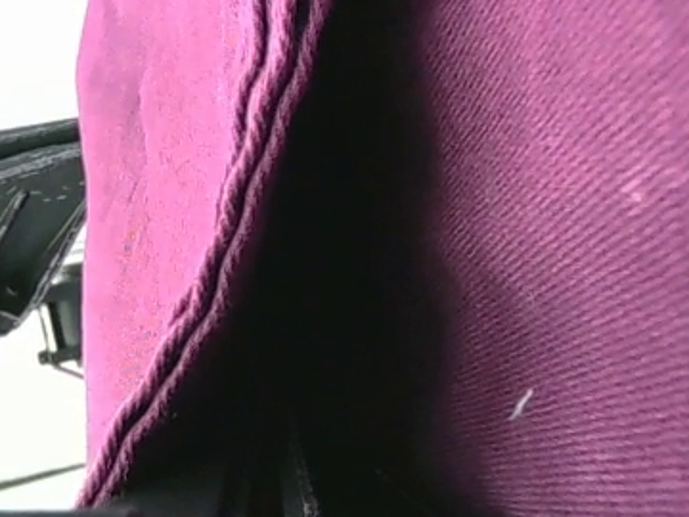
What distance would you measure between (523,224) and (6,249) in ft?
0.766

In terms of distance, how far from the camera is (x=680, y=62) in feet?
0.225

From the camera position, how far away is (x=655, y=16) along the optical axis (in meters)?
0.070

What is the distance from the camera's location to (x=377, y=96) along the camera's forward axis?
105mm

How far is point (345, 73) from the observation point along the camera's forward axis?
0.109 metres

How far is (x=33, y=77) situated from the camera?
0.794 metres

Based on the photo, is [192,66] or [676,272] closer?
[676,272]

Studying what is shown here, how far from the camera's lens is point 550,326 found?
0.082 metres

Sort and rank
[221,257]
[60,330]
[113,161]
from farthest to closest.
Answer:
[60,330]
[113,161]
[221,257]

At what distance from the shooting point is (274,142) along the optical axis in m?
0.091

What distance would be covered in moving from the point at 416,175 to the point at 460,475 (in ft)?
0.126

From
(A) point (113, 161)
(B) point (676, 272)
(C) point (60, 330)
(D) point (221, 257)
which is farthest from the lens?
(C) point (60, 330)

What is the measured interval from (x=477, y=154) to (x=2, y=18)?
758 millimetres

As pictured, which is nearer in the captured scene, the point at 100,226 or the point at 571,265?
the point at 571,265

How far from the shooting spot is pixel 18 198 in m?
0.255

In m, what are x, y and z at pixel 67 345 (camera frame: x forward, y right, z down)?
(0.602, -0.229, 0.072)

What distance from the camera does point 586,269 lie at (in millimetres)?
77

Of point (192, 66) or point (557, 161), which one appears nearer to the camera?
point (557, 161)

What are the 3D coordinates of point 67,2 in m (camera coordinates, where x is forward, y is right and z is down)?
(0.733, -0.275, -0.254)

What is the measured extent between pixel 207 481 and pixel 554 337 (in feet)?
0.138

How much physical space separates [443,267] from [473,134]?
1.7 cm

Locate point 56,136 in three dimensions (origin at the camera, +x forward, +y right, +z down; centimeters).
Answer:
(25.6, -10.0, -4.2)
